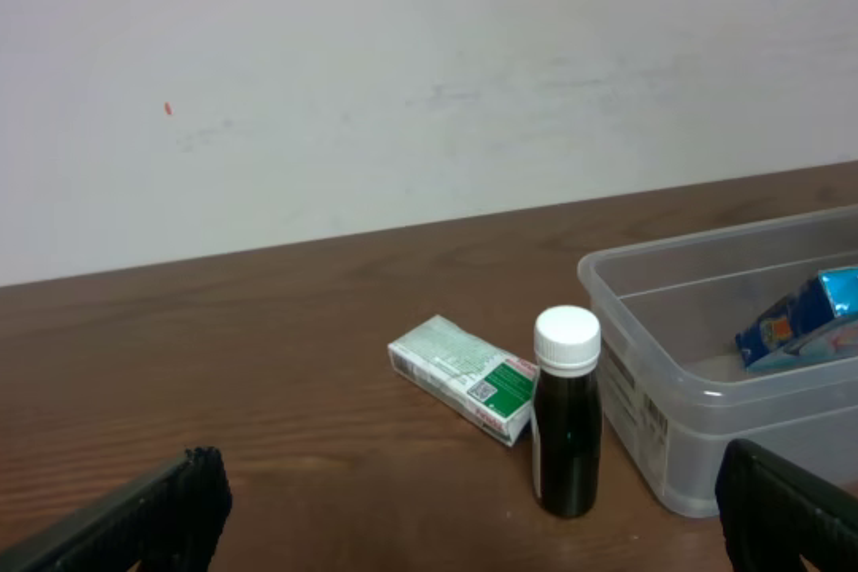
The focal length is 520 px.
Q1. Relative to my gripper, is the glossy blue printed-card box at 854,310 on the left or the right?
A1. To grasp the glossy blue printed-card box at 854,310, the jaws have to slide right.

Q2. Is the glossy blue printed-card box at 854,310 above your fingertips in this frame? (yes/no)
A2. Yes.

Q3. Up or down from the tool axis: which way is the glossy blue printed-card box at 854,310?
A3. In gripper coordinates, the vertical direction toward the glossy blue printed-card box at 854,310 is down.

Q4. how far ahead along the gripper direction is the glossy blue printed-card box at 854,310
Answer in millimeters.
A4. For the fingertips to be even with the glossy blue printed-card box at 854,310, the arm must advance 159 mm.

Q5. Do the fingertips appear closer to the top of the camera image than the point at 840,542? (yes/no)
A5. Yes.

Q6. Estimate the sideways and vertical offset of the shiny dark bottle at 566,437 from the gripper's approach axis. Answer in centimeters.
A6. The alignment correction needed for the shiny dark bottle at 566,437 in the tool frame is 5 cm right and 10 cm down.

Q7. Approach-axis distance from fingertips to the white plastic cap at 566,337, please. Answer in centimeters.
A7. Looking down the gripper's axis, the fingertips are behind the white plastic cap at 566,337 by 12 cm.

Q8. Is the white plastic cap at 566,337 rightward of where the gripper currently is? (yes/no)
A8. yes

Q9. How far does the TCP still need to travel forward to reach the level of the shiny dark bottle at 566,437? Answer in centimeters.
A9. Along where the gripper points, the separation between its tips and the shiny dark bottle at 566,437 is 12 cm.

